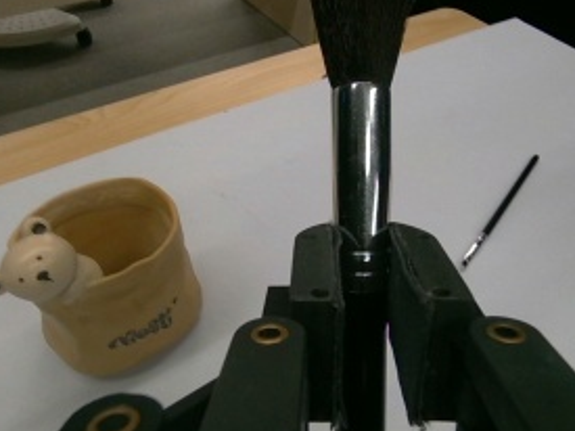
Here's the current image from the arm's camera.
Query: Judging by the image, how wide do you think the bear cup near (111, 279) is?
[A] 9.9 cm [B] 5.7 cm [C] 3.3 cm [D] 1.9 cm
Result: [A] 9.9 cm
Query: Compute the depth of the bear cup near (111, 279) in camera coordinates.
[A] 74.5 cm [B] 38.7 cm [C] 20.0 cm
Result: [C] 20.0 cm
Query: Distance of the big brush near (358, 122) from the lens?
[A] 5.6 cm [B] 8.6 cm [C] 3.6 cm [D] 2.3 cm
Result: [B] 8.6 cm
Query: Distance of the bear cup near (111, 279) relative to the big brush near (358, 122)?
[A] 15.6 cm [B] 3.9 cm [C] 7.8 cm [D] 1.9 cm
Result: [A] 15.6 cm
